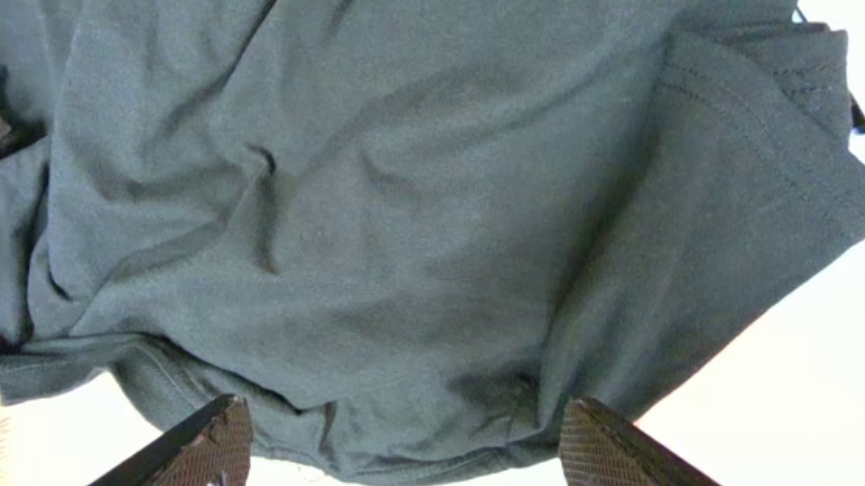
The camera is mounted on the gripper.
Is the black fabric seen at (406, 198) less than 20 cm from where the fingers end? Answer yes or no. yes
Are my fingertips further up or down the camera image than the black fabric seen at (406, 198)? down
